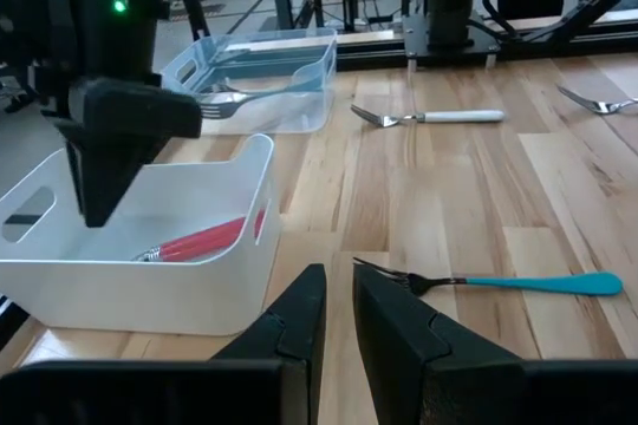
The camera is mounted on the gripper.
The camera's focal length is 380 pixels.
Operator: Quick one: left or right to back the gripper off from the white bin located at <64, 272>?
[A] right
[B] left
Robot: A
Operator: For a robot that picked up the white bin located at <64, 272>, which way would it carry it to reach the teal-handled fork located at <592, 283>, left or right in the frame?
[A] left
[B] right
Robot: B
Operator: Determine whether a 6 cm forward translation of the gripper leaves the fingertips short of the point level with the teal-handled fork located at <592, 283>.
[A] Yes
[B] No
Robot: A
Operator: Considering only vertical motion in the image, which direction moves the gripper toward the teal-handled fork located at <592, 283>?
[A] up
[B] down
Robot: B
